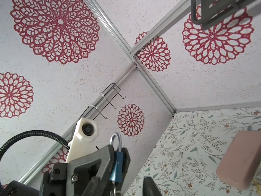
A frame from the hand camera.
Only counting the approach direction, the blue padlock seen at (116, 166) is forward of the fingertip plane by 3.1 centimeters.
